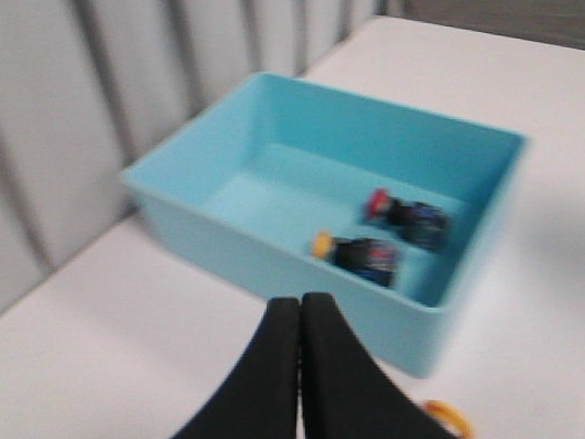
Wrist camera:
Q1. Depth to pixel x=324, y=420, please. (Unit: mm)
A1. 70 mm

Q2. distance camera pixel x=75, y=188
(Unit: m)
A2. 0.506 m

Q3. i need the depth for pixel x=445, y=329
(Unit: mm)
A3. 408 mm

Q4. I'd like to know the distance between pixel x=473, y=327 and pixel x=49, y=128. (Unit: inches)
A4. 15.4 in

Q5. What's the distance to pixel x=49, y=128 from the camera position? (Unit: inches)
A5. 17.8 in

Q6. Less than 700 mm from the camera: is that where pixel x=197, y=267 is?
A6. yes

